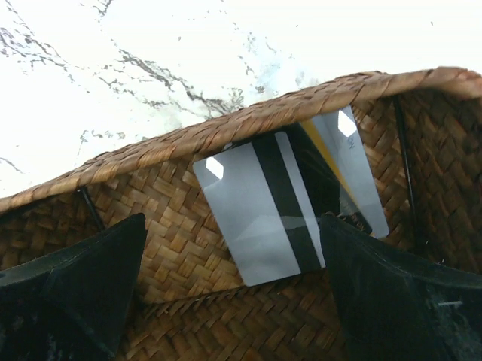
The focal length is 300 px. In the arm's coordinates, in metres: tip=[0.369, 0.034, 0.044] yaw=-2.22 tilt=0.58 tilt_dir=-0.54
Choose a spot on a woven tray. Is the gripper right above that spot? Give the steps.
Woven tray: at (146, 177)
Where the gripper would land: (234, 211)
Gap right in the picture: about -0.054 m
Gap up in the picture: about 0.014 m
Picture right, in the arm's axes = (cos(yaw), sin(yaw)) = (cos(-2.22), sin(-2.22)) = (-0.605, -0.797)
Picture up, in the arm's axes = (-sin(yaw), cos(yaw)) = (0.797, -0.605)
Move = gap right * picture right + gap up * picture up = -0.054 * (-0.605, -0.797) + 0.014 * (0.797, -0.605) = (0.044, 0.035) m
Target = tip + move = (0.369, 0.034) + (0.044, 0.035) = (0.413, 0.069) m
Distance to move = sqrt(0.044^2 + 0.035^2) = 0.056 m
Lined up (within 0.02 m)? 0.056 >= 0.02, so no
